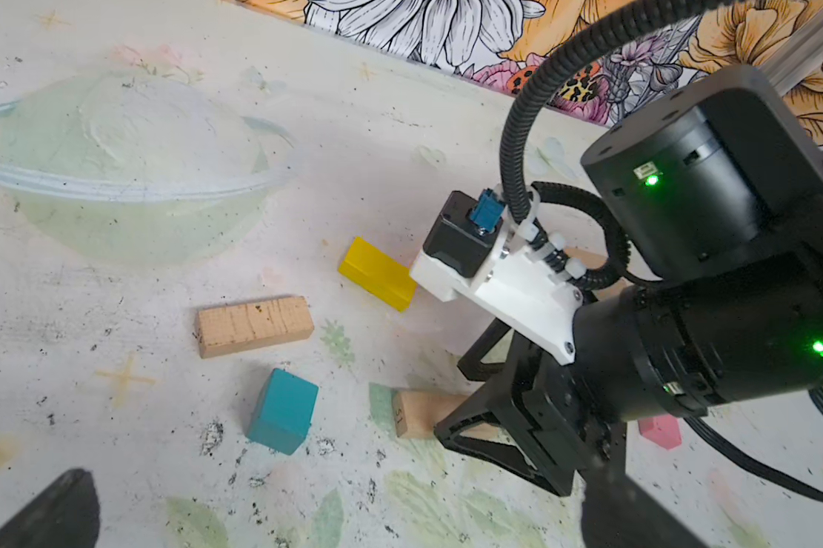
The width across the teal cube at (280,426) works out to 3.1 cm.
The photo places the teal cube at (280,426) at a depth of 27.7 cm.
